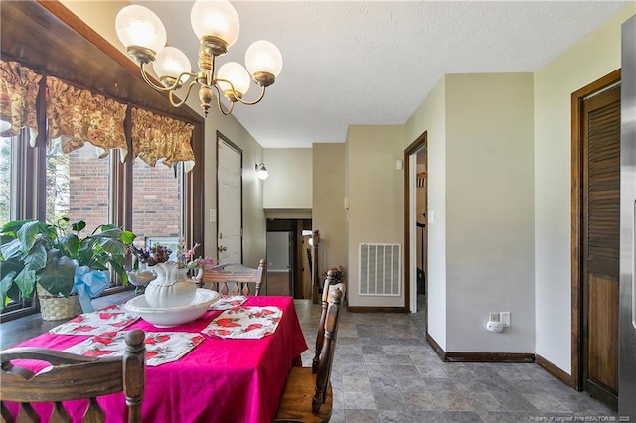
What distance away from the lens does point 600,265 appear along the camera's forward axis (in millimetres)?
1895

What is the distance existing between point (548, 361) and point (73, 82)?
3.69 metres

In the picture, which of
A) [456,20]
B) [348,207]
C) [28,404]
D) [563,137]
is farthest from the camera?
[348,207]

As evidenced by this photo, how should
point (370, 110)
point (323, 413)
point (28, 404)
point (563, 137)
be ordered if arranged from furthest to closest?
1. point (370, 110)
2. point (563, 137)
3. point (323, 413)
4. point (28, 404)

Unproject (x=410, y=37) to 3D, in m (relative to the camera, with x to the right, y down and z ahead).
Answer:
(0.62, -1.16, 1.96)

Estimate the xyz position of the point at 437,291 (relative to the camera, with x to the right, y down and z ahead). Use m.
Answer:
(1.09, 0.73, 2.68)

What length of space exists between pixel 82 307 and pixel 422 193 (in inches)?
203

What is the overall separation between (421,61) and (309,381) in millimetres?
2306

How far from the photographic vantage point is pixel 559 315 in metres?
2.20

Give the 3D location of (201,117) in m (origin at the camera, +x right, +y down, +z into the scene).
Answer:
(-1.05, -0.85, 2.66)

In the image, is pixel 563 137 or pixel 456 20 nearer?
pixel 456 20

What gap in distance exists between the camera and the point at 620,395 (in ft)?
3.98

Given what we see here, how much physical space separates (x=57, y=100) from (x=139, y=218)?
988mm

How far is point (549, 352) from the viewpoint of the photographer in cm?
229

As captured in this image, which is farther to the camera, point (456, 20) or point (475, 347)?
point (475, 347)

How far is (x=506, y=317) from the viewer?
2.44 meters

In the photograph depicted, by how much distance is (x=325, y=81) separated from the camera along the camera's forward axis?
103 inches

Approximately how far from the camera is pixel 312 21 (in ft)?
5.90

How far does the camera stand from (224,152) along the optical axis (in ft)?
10.8

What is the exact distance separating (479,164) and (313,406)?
224 centimetres

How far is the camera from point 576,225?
203 cm

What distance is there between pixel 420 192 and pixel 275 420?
5.05 meters
